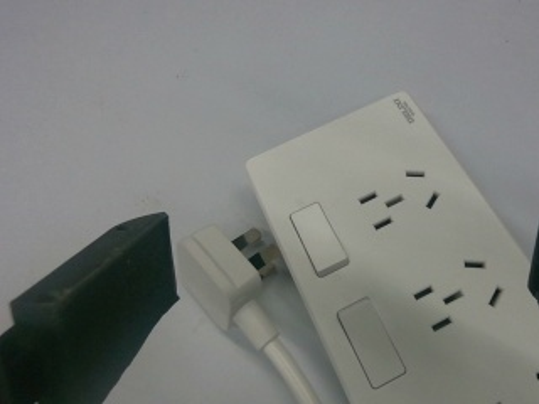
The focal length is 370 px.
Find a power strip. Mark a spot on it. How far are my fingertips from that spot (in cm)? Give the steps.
Where the fingertips would meet: at (345, 222), depth ~ 11.2 cm
Power strip: at (410, 265), depth ~ 14.2 cm
Ahead = object depth - fingertip depth = 14.2 - 11.2 = 3.0 cm
Right of the fingertips ~ 2.8 cm
Down from the fingertips ~ 1.8 cm
Distance = sqrt(ahead**2 + right**2 + down**2) = sqrt(3.0**2 + 2.8**2 + 1.8**2) = 4.5 cm
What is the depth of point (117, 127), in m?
0.209
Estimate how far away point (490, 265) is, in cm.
14.0
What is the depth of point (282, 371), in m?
0.135
